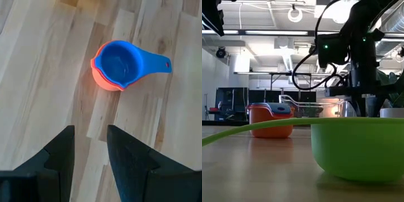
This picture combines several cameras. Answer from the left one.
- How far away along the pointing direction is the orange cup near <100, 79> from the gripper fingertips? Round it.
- 22 centimeters
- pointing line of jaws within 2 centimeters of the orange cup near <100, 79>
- no
